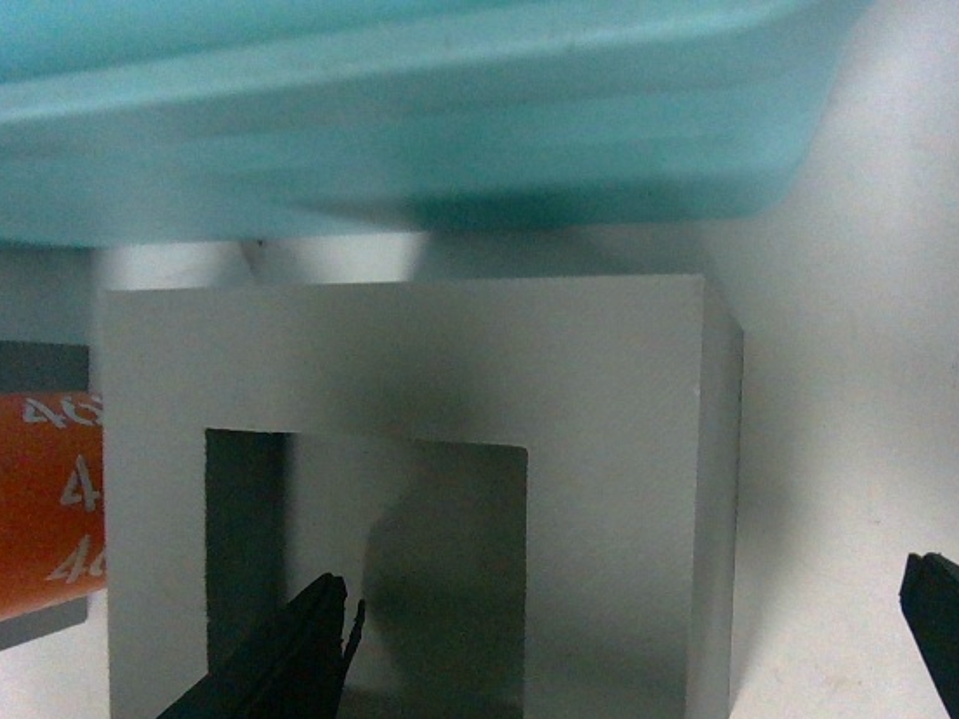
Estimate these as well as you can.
Operator: Tell me how far into the scene the cylinder at (37, 504) sits, measured from the camera.
Robot: 13.4 centimetres.
Operator: Tell me how far into the scene the square-recess cube at (593, 419) sits, measured from the camera.
Robot: 8.3 centimetres.
Operator: Horizontal and vertical move so the jaws point at the square-recess cube at (593, 419)?
Robot: Left: 0.2 centimetres and up: 2.9 centimetres.
Operator: In which lateral direction, left or right, does the cylinder at (37, 504) sit relative to the gripper?
Robot: Left.
